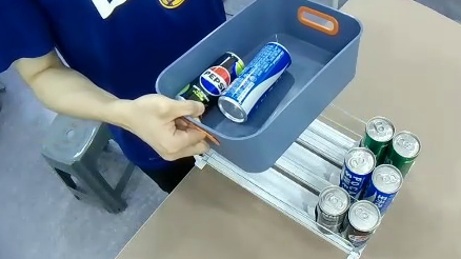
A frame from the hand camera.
### Estimate, in the real 3D scene, the distance from the blue can @ (254, 79) to the black can @ (214, 79). In inches, please. Format: JSON
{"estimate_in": 2.4}

### I'd like to know the width of the blue can @ (254, 79). In inches, please. Format: JSON
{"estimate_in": 1.8}

### how long is the blue can @ (254, 79)
In inches, please. Format: JSON
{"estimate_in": 5.4}

